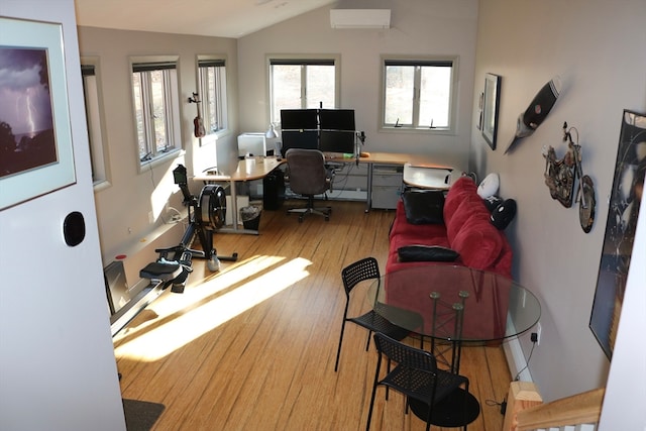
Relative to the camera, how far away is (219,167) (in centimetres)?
769

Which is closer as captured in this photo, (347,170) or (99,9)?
(99,9)

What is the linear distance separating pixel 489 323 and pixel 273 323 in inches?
78.0

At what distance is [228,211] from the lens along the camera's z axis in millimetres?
7051

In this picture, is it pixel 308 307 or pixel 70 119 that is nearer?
pixel 70 119

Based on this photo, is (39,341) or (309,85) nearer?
(39,341)

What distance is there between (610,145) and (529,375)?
5.89 feet

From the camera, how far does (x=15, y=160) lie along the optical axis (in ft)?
5.49

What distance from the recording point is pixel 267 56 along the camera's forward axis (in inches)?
317

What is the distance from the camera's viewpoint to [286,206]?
8070mm

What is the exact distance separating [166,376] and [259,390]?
690mm

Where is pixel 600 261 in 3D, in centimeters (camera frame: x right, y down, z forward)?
(120, 20, 233)

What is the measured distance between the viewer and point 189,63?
6480 mm

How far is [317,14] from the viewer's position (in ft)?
25.6

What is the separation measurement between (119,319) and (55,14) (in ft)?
9.35

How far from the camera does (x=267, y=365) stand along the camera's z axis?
12.9ft

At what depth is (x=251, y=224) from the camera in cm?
682

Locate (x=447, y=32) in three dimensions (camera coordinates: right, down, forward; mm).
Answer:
(1747, -2560, 7559)

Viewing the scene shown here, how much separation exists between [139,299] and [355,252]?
2.55 metres

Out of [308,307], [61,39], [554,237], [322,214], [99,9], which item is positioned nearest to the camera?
[61,39]

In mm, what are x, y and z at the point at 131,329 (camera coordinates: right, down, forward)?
(-1571, 937, 4430)

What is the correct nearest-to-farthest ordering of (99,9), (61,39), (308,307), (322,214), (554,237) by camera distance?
(61,39) → (554,237) → (99,9) → (308,307) → (322,214)

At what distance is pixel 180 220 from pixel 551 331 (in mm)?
4255
